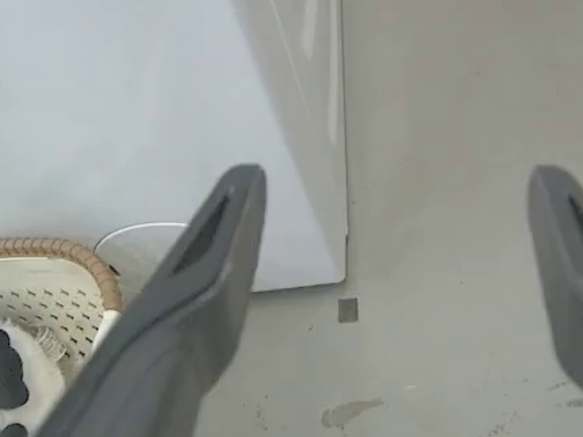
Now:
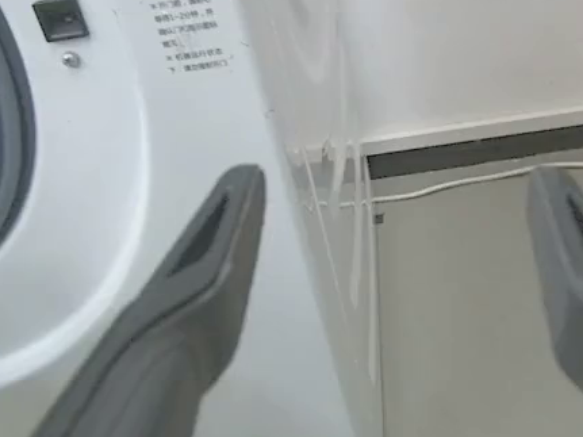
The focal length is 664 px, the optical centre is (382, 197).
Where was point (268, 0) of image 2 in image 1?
out of view
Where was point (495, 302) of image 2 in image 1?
[472, 67]
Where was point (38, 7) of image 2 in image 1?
out of view
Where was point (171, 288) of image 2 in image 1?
on the gripper
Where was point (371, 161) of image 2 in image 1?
out of view
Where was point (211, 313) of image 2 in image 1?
on the gripper
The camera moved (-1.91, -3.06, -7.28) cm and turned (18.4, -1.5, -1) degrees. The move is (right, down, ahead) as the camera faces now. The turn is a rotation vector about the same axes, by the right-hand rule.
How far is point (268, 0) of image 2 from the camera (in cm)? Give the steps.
In image 1: out of view, so can't triangulate
Estimated depth ≈ 38.7 cm
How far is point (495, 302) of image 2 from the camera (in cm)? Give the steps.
In image 1: (472, 67)
Lens distortion: small
Corrected for the turn = (472, 67) rotated by (-18.4, 1.5, 1) degrees = (489, 284)
Shift in y = 284 − 302 = -18 px
Pixels from centre = 284 − 197 = 87 px
Depth = (focal length × move down − pixels from centre × move ahead) ÷ shift = (664 × (-3.06) − 87 × (-7.28)) ÷ (-18) = (-2031.84 − (-633.36)) ÷ (-18) = -1398.48 ÷ (-18) = 77.7 cm
